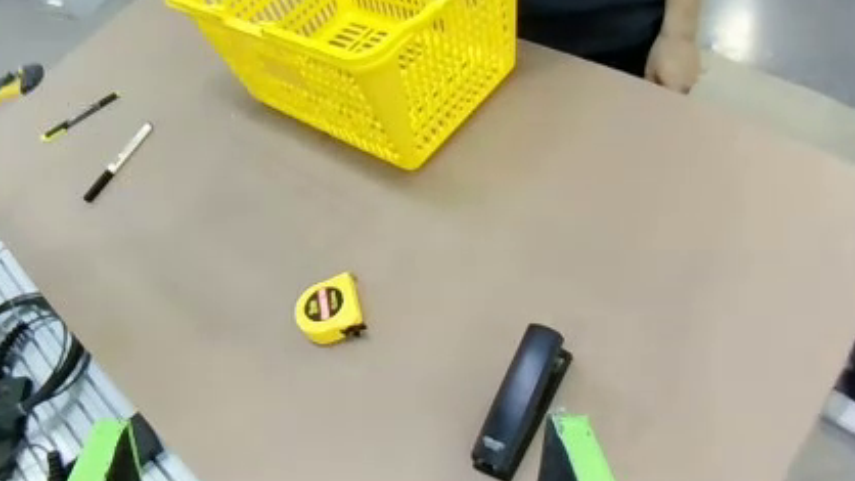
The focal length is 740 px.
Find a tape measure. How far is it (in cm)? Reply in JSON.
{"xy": [326, 316], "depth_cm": 65.9}
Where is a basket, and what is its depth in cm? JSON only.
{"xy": [358, 5], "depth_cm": 96.5}
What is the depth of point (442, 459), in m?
0.557
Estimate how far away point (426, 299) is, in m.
0.660
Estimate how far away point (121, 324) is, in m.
0.762
